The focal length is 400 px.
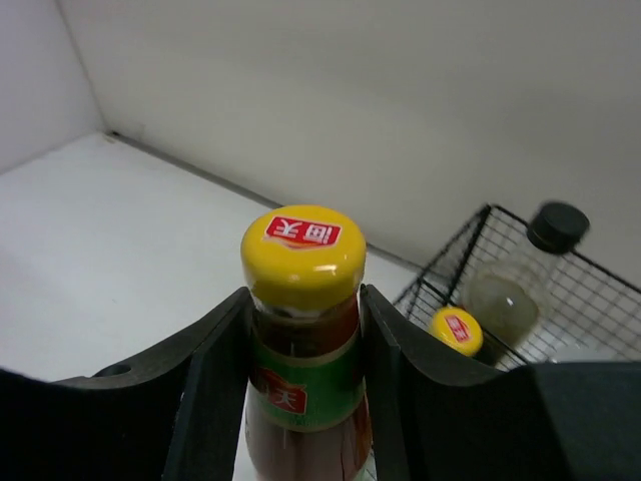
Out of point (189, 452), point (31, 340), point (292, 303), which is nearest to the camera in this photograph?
point (189, 452)

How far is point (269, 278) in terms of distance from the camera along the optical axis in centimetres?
9.6

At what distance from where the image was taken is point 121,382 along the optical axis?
6.3cm

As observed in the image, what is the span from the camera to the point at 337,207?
628 millimetres

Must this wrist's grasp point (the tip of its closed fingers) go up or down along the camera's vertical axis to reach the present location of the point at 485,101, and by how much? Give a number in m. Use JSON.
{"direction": "up", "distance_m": 0.174}

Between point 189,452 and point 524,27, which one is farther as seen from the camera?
point 524,27

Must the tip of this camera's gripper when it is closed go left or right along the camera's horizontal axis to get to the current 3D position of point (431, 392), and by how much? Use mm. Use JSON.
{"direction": "right", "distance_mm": 20}

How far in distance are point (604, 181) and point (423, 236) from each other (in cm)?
22.9

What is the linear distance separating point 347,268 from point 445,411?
5.1cm

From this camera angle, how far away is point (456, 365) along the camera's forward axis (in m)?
0.075

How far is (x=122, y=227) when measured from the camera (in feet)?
2.027

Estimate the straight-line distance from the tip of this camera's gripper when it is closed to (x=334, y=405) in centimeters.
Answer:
4.1

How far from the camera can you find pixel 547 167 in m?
0.437

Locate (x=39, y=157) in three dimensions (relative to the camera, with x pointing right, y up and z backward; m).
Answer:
(-0.536, 0.162, -0.741)

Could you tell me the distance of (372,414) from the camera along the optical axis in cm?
11.4

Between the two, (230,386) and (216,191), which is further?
(216,191)

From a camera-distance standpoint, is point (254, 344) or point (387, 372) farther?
point (254, 344)

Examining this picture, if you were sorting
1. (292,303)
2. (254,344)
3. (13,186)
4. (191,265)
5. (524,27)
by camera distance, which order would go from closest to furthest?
(292,303)
(254,344)
(524,27)
(191,265)
(13,186)

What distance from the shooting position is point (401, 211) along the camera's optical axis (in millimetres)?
571

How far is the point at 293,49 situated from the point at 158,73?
28.1 cm

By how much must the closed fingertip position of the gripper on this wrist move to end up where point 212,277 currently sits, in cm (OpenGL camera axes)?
(-15.0, -2.8, -41.0)

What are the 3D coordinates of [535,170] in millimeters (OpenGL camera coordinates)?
(241, 82, -445)

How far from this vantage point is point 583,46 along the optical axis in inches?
14.23

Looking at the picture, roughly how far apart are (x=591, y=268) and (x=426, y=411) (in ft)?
1.722

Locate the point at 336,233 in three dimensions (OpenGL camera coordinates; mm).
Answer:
(4, 2, -103)

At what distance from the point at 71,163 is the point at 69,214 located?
15.6 cm

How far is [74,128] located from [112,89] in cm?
11.9
